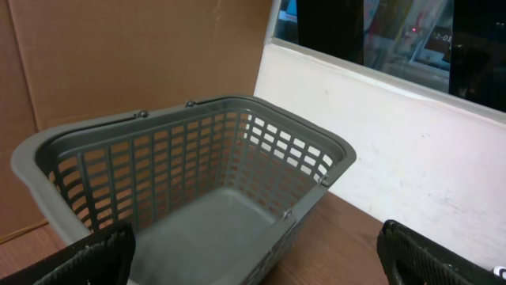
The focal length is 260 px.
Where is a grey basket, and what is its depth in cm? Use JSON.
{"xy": [215, 169], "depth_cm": 62.3}
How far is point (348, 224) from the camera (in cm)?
69.3
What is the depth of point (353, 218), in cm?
72.0
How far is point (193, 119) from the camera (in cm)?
49.9
